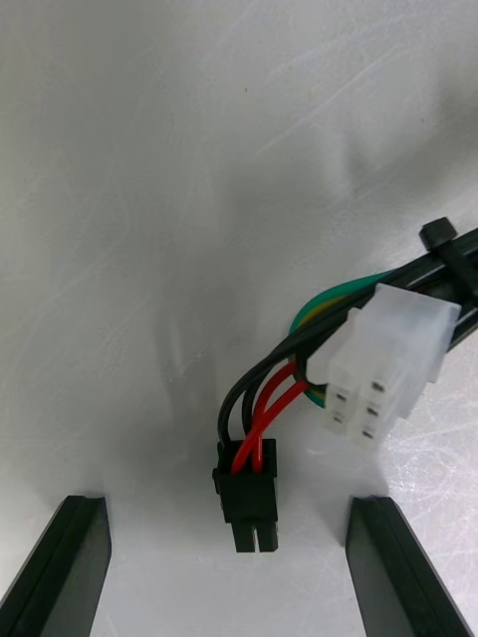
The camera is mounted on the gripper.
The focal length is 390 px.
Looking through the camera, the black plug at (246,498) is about 8.9 centimetres away.
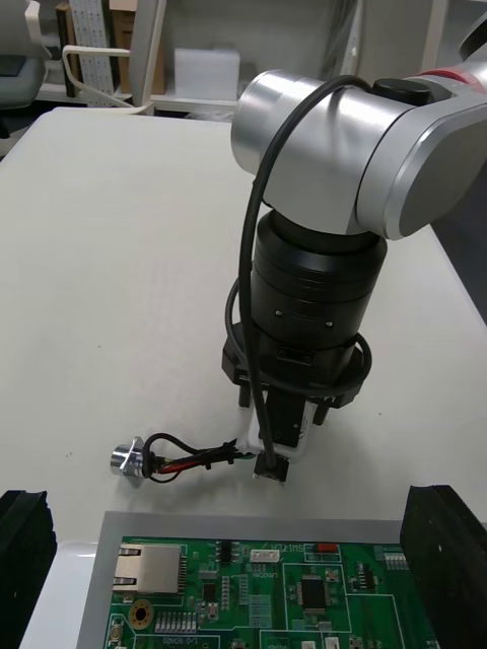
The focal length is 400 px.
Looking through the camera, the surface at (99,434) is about 37.6 centimetres away.
